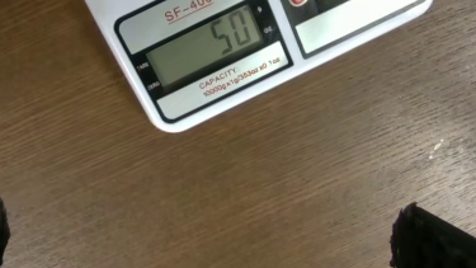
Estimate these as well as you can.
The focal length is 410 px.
[request] State the gripper-frame displacement from the fingertips to the grey display. I need it in centimetres.
[reply] 1 cm right; 1 cm up; 11 cm forward
